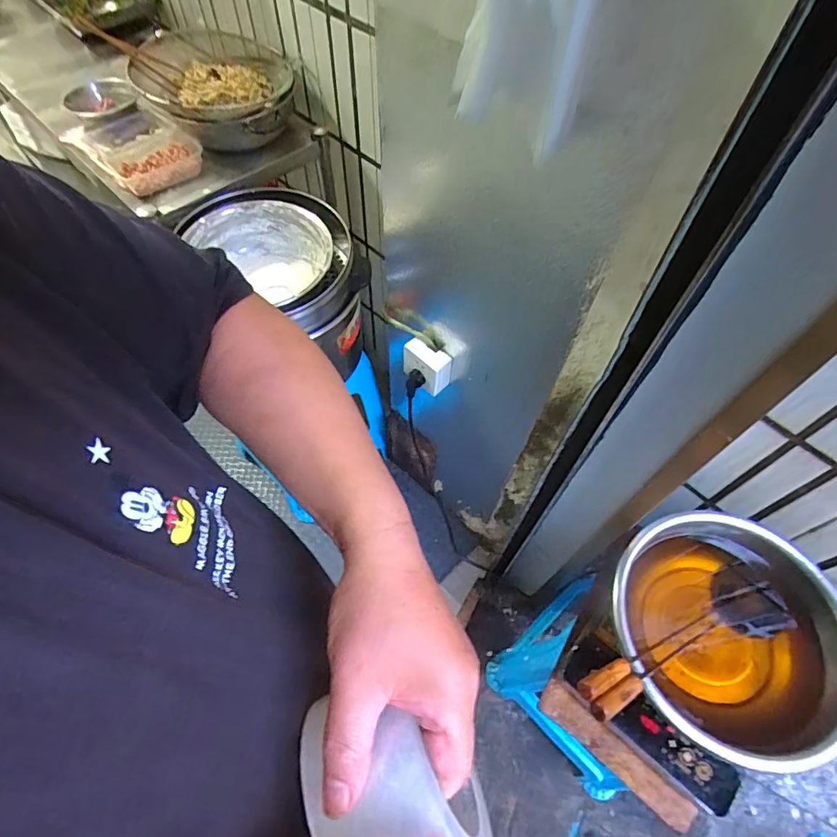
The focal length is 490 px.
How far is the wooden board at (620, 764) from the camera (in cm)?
80.4
